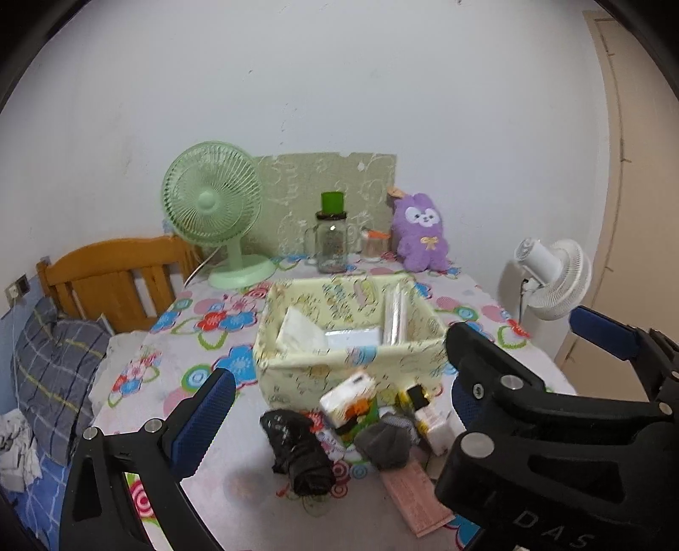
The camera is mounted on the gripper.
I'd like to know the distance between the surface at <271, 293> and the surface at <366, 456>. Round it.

around 0.23 metres

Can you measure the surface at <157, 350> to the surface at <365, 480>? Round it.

around 0.38 metres

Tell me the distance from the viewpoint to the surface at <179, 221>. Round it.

around 0.44 metres

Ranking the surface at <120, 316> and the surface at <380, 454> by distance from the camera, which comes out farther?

the surface at <120, 316>

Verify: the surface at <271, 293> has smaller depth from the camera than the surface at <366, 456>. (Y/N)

N

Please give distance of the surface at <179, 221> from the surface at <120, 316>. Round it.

around 0.63 metres

